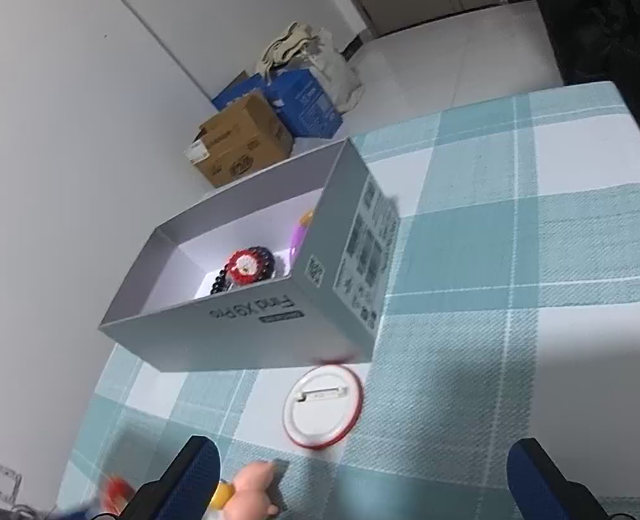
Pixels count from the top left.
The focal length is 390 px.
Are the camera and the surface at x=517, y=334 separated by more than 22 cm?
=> Nope.
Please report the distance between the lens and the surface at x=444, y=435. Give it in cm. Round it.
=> Approximately 13 cm.
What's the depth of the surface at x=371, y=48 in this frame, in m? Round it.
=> Approximately 2.11 m.
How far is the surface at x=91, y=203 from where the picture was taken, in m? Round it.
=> Approximately 0.97 m.
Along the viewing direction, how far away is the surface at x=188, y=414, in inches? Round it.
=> Approximately 9 in.
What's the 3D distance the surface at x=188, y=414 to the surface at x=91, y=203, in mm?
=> Approximately 969 mm.
